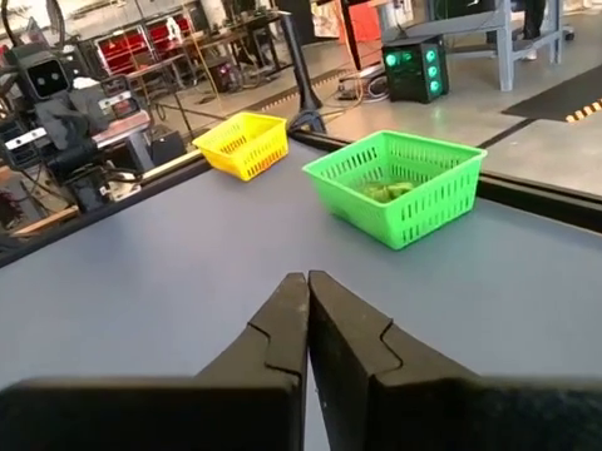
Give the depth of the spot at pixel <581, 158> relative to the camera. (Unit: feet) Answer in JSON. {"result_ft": 7}
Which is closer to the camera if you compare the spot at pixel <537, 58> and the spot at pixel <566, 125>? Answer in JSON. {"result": "spot at pixel <566, 125>"}
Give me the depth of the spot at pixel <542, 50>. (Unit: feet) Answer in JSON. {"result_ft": 12}
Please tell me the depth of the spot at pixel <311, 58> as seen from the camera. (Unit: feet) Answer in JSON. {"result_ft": 16}
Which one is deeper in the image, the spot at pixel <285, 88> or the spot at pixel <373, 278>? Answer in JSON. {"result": "spot at pixel <285, 88>"}
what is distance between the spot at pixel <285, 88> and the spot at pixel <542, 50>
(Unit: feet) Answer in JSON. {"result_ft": 7}
